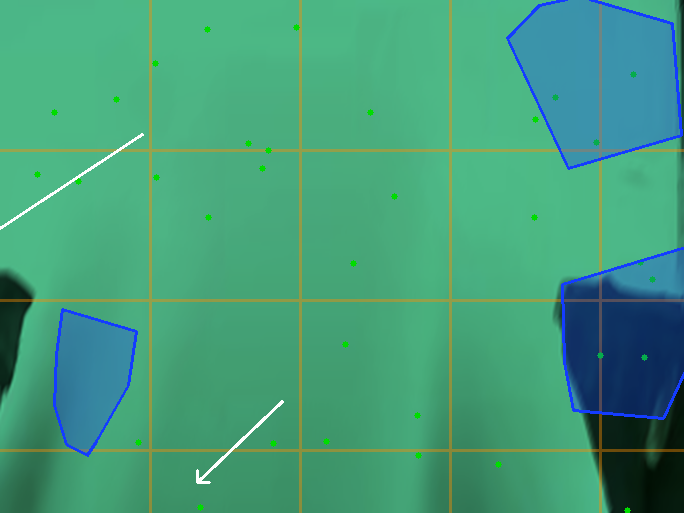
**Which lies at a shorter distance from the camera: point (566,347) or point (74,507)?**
Point (566,347).

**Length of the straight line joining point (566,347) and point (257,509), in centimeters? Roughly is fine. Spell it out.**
Seven centimetres.

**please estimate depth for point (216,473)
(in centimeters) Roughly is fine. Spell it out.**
Fifteen centimetres.

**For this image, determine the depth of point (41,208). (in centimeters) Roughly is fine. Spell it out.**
Eighteen centimetres.

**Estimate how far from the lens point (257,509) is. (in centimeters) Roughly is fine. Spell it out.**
Fifteen centimetres.

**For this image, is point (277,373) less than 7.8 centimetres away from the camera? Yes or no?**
No.

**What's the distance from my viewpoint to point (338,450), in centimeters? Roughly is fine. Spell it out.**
Fifteen centimetres.

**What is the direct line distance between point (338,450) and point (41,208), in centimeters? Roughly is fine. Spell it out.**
Nine centimetres.

